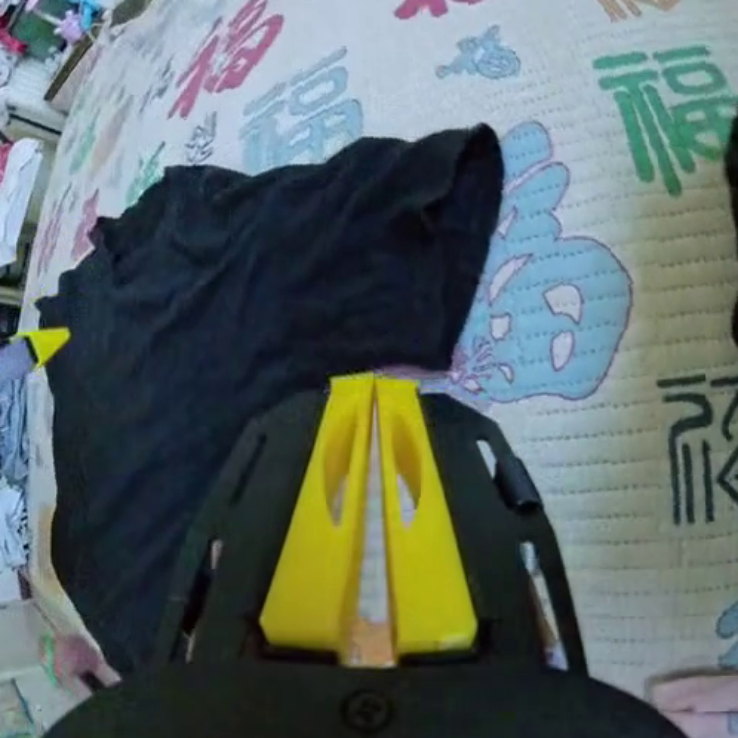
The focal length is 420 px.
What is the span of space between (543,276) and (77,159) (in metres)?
1.076

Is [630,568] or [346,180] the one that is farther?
[346,180]

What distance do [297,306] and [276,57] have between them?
0.299 m

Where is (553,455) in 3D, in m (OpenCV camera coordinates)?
(0.095, 0.044, 0.199)

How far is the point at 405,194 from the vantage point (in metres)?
0.248

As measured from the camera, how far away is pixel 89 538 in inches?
17.52

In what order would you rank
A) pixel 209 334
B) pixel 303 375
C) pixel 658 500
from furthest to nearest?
pixel 209 334
pixel 303 375
pixel 658 500

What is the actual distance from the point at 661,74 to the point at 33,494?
1.115 meters

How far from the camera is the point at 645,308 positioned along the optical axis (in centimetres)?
18.4

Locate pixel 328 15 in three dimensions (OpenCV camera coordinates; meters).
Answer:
(-0.041, -0.358, 0.336)

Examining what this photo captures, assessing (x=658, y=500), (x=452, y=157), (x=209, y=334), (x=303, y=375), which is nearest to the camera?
(x=658, y=500)

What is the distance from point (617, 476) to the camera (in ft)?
0.598

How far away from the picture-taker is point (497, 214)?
0.745 ft

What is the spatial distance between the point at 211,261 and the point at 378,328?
7.50 inches

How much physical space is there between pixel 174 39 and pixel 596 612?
94.0 cm

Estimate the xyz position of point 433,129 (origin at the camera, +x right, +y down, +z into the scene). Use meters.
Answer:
(0.043, -0.163, 0.257)

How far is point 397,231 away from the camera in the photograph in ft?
0.825

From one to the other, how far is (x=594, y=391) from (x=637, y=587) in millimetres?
104

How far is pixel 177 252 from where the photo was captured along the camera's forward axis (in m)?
0.384

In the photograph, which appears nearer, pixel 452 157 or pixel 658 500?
pixel 658 500

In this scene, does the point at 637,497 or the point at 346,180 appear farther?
the point at 346,180

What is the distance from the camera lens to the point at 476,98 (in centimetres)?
24.3

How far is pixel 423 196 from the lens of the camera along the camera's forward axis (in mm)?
240
